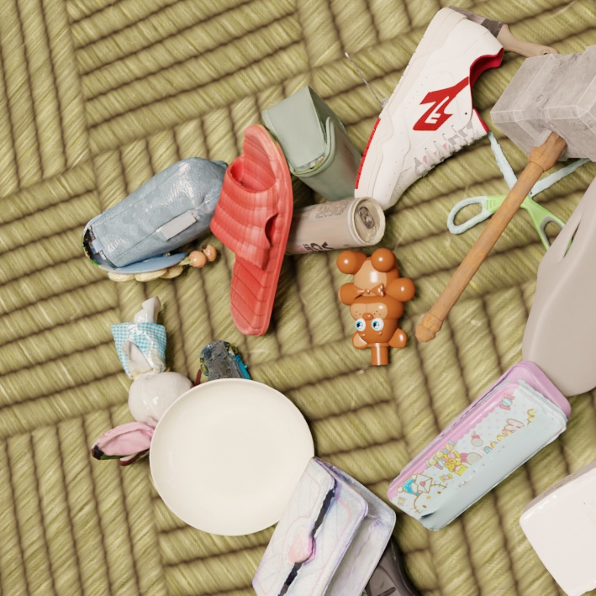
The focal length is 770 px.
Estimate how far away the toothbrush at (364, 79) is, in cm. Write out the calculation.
Edges: (344, 55), (386, 104)
Actual size parallel to the image plane ≈ 6.9 cm
Size in the image = √((386 - 344)² + (104 - 55)²) = 65 px
Depth = focal length · actual size / size in the image = 770 · 6.9 / 65 = 81.7 cm
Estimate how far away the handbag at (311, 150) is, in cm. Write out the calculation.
Edges: (287, 97), (349, 197)
Actual size parallel to the image plane ≈ 13.3 cm
Size in the image = √((349 - 287)² + (197 - 97)²) = 118 px
Depth = focal length · actual size / size in the image = 770 · 13.3 / 118 = 86.8 cm
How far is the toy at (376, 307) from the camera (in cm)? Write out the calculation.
Edges: (376, 249), (384, 365)
Actual size parallel to the image plane ≈ 13.0 cm
Size in the image = √((384 - 376)² + (365 - 249)²) = 116 px
Depth = focal length · actual size / size in the image = 770 · 13.0 / 116 = 86.3 cm
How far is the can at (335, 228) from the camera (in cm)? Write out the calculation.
Edges: (290, 230), (385, 220)
Actual size parallel to the image plane ≈ 10.8 cm
Size in the image = √((385 - 290)² + (230 - 220)²) = 96 px
Depth = focal length · actual size / size in the image = 770 · 10.8 / 96 = 86.6 cm
